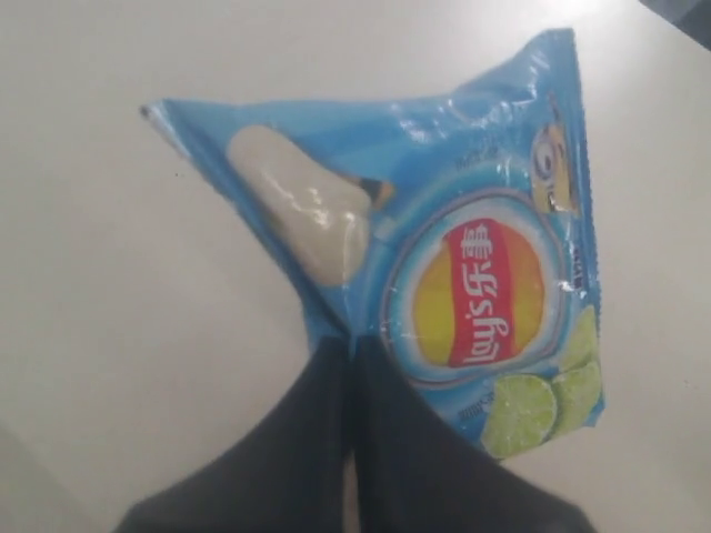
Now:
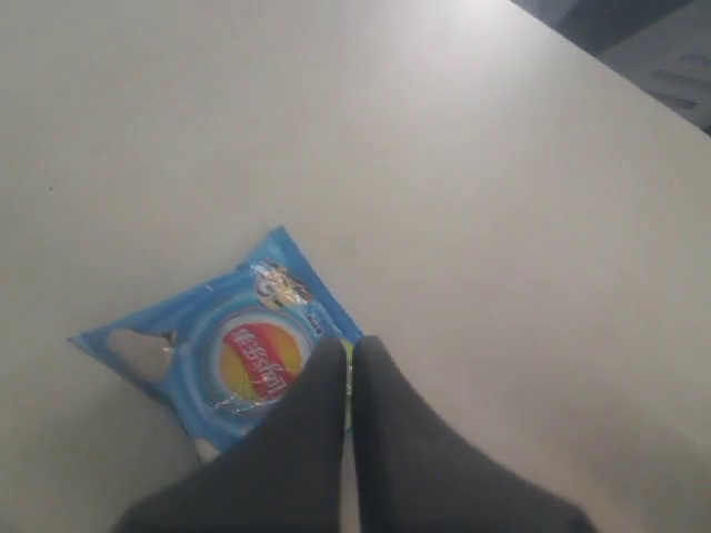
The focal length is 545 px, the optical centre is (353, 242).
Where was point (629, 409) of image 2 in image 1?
out of view
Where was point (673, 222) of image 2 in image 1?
out of view
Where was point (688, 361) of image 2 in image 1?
out of view
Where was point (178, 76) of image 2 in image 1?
[302, 69]
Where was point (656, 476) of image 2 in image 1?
out of view
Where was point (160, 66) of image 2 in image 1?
[285, 58]
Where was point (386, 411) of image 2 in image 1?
on the gripper
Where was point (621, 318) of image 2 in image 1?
out of view
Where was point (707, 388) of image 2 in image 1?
out of view
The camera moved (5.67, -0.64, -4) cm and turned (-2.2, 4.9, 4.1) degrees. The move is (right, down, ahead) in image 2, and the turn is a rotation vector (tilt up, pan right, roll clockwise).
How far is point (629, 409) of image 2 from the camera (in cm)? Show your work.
Same point in image 1: out of view, so can't triangulate
Estimated depth ≈ 39.5 cm
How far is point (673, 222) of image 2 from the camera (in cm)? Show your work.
Same point in image 1: out of view, so can't triangulate
Estimated depth ≈ 50.8 cm
